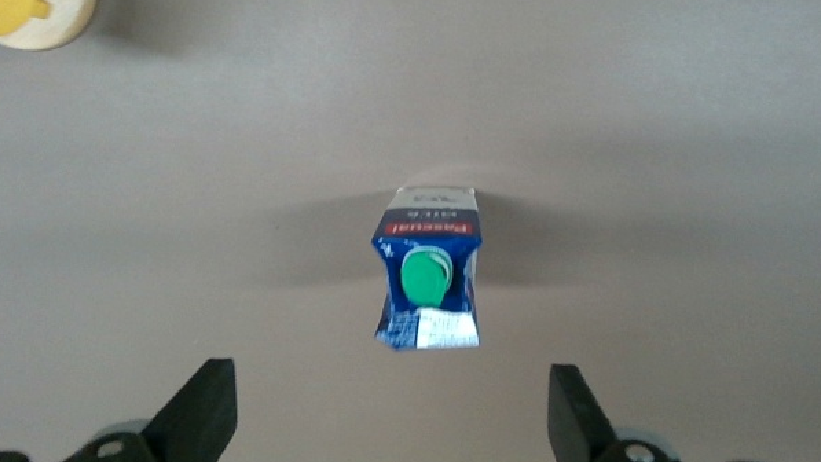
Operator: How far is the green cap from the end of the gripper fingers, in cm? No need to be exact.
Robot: Approx. 16 cm.
